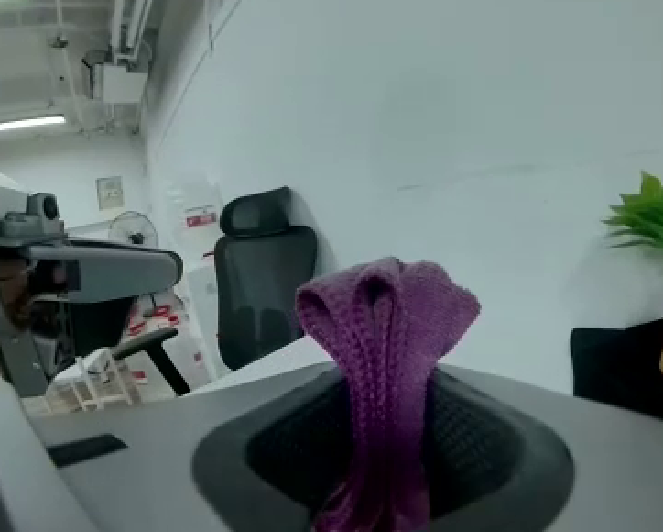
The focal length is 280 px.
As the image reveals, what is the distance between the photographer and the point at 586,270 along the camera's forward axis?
357 millimetres

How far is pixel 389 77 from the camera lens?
0.556 m

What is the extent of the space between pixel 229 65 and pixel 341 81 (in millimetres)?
900

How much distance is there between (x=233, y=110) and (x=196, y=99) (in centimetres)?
71.3

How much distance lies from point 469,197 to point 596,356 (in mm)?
371

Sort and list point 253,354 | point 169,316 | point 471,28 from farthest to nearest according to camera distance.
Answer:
point 169,316 > point 253,354 > point 471,28

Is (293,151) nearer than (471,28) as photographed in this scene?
No

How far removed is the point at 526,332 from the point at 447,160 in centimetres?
38.8

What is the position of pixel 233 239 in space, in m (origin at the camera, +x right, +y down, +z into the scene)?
(-0.397, -0.101, 1.122)

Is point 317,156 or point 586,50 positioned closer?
point 586,50

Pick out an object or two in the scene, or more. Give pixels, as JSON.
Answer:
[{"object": "cloth", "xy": [381, 340]}]

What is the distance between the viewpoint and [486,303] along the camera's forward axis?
21.11 inches

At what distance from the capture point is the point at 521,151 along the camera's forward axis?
38.8cm

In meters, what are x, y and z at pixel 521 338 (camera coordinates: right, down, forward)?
(0.350, 0.150, 0.445)

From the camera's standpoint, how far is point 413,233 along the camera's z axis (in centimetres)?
63.5

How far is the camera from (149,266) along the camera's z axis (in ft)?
0.611

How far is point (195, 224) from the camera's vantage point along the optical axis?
1541mm

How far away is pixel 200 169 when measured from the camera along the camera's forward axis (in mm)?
1808
